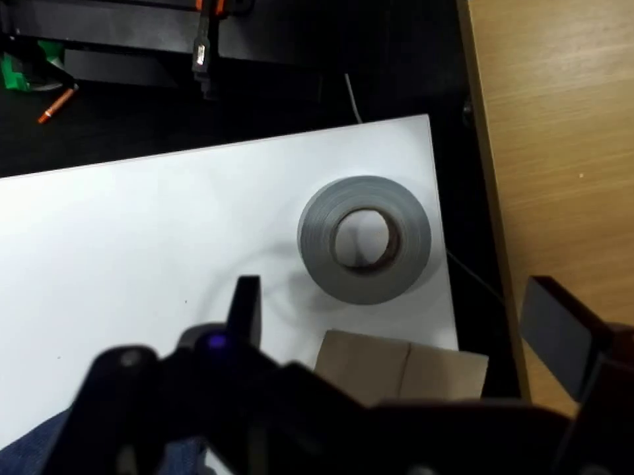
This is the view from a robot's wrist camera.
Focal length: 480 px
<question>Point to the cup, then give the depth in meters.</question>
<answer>I don't see the cup anywhere in the frame.</answer>
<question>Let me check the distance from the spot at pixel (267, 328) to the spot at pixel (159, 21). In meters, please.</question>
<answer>0.368 metres.</answer>
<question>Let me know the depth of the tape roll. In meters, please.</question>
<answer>0.568 metres.</answer>
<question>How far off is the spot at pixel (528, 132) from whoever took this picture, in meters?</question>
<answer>0.568 metres.</answer>
